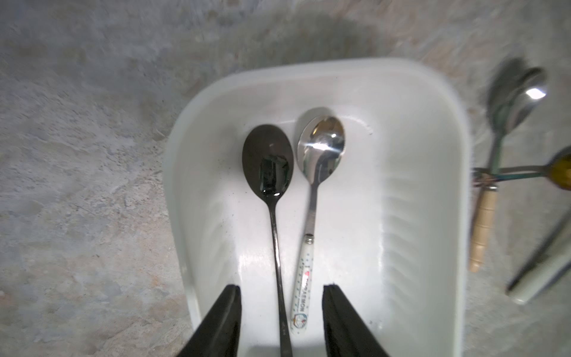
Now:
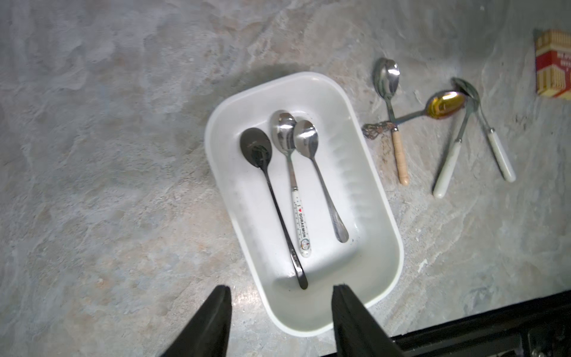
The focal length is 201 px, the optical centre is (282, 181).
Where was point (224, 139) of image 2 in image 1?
[219, 133]
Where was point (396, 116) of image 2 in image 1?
[500, 165]
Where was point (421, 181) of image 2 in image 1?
[493, 268]
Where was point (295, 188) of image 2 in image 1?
[310, 240]
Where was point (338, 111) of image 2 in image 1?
[433, 150]
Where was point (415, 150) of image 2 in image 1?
[504, 224]
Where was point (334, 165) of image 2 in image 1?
[380, 218]
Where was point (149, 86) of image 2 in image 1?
out of view
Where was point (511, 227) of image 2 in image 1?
out of view
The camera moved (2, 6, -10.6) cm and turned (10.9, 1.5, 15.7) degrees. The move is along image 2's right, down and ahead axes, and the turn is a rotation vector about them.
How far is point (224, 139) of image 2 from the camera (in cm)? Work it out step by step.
Match in image 1: (219, 133)
Lens distortion: small
Without the rotation = (219, 133) rotated by (-10.9, -1.5, -15.7) degrees = (209, 191)
Shift in y = 191 - 139 = 52 px
Pixels from centre = 191 - 181 = 10 px
Depth = (focal length · move down - pixels from centre · move ahead) / shift = (201 · 6 - 10 · (-10.6)) / 52 = (1206 - (-106)) / 52 = 1312 / 52 = 25.2 cm
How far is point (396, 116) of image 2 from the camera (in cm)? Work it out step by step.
Match in image 1: (500, 165)
Lens distortion: small
Without the rotation = (500, 165) rotated by (-10.9, -1.5, -15.7) degrees = (477, 148)
Shift in x = 477 - 396 = 81 px
Pixels from centre = 477 - 282 = 195 px
Depth = (focal length · move right - pixels from centre · move ahead) / shift = (201 · 2 - 195 · (-10.6)) / 81 = (402 - (-2067)) / 81 = 2469 / 81 = 30.5 cm
